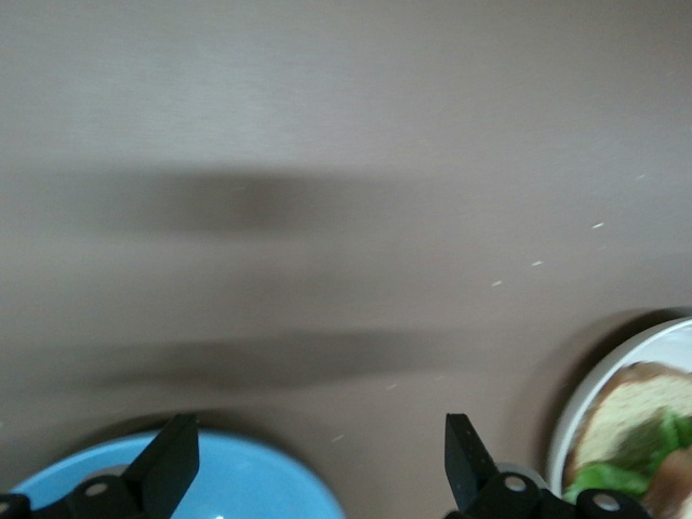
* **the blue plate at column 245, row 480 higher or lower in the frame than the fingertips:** lower
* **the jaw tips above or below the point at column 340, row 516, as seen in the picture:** above
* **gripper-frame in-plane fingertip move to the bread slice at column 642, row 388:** 20.5 centimeters to the right; 3.0 centimeters down
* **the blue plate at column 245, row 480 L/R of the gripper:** left
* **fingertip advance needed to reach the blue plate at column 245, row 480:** 6.4 centimeters
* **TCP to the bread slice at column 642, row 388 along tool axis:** 11.0 centimeters
